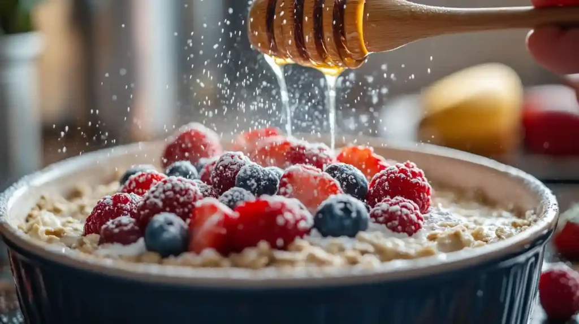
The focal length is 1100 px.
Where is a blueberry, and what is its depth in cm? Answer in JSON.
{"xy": [341, 217], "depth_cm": 31.9}
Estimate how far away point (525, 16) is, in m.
0.340
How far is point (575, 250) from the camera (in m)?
0.419
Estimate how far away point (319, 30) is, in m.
0.372
